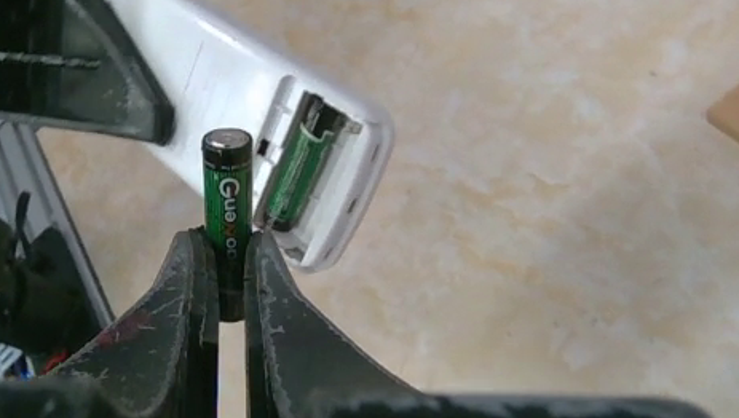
I need to know which is nearer the camera, the white remote control at column 213, row 74 or the spot at column 546, row 256.
That's the white remote control at column 213, row 74.
Now determine: the spot at column 519, row 133 or the spot at column 126, row 272, which is farther from the camera?
The spot at column 126, row 272 is deeper.
In terms of depth, which comes first from the camera: the spot at column 591, row 185 or the spot at column 85, row 136?
The spot at column 591, row 185 is closer to the camera.
What's the range from the camera to the spot at column 372, row 35?
It's 55.4 cm away.
How far from the camera would you say the spot at column 329, row 27 is?
57.7 cm or so.
I need the actual distance from the spot at column 372, row 35 to the white remote control at column 213, row 74, not the on-screen one.
roughly 36.5 cm
